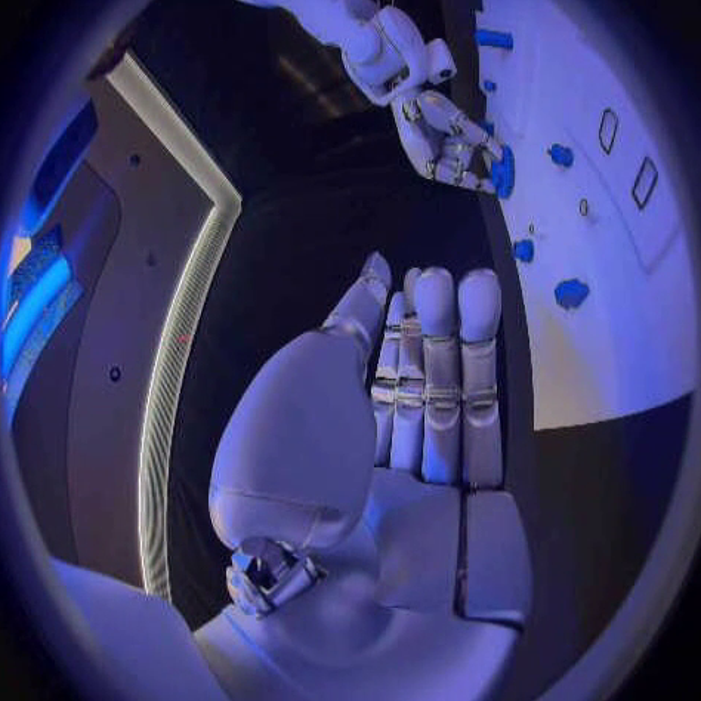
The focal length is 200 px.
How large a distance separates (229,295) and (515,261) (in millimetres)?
1140

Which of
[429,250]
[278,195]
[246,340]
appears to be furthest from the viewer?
[278,195]

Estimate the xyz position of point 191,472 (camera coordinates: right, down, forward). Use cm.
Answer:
(-80.0, 49.0, 74.4)

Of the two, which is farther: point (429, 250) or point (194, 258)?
point (194, 258)

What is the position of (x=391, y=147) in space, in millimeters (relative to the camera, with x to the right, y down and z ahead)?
(185, -759, 735)

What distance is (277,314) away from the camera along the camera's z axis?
756mm

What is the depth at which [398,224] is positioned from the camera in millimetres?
645

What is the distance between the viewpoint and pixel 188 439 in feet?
2.63

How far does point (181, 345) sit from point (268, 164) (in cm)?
99.8

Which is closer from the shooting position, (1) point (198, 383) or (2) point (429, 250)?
(2) point (429, 250)

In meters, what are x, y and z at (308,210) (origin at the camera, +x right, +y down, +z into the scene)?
(-0.204, -0.537, 0.860)

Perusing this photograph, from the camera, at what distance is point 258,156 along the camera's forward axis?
90.8 centimetres

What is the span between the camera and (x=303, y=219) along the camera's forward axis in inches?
33.63

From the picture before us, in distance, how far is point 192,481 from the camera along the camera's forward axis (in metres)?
0.73

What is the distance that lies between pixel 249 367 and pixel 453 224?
0.90 meters

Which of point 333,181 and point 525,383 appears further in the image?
point 333,181

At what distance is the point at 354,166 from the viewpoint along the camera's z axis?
860 millimetres

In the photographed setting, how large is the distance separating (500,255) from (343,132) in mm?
930

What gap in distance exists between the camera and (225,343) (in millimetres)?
846

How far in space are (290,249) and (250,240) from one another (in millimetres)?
381

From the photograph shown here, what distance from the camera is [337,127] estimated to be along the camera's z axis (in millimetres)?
741

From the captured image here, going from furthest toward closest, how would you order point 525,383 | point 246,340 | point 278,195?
point 278,195 → point 246,340 → point 525,383

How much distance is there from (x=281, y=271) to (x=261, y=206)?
1.966ft
